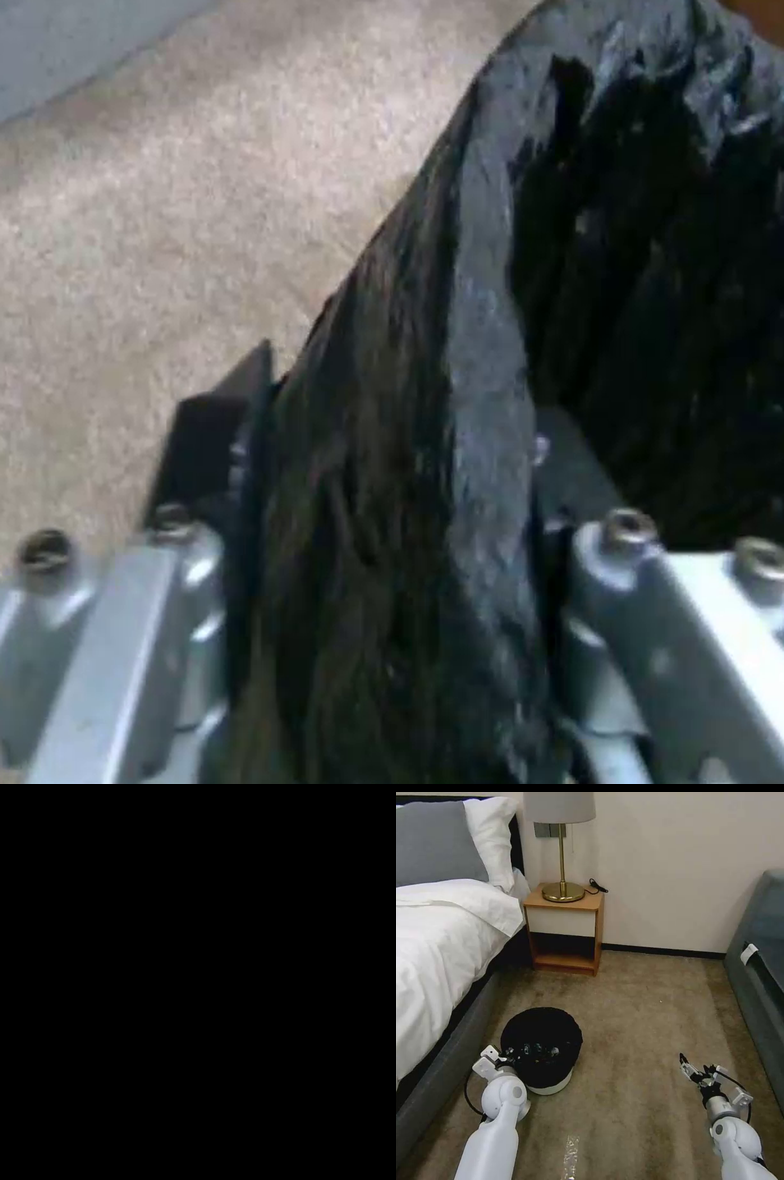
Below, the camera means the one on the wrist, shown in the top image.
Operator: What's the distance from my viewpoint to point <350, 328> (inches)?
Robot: 4.9 in
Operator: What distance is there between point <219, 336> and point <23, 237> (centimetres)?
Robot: 11.8 cm
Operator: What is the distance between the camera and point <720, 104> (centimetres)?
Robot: 17.2 cm
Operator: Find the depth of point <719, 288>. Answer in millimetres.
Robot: 206 mm
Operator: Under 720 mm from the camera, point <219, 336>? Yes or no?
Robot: Yes
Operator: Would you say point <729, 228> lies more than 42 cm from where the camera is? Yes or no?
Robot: No
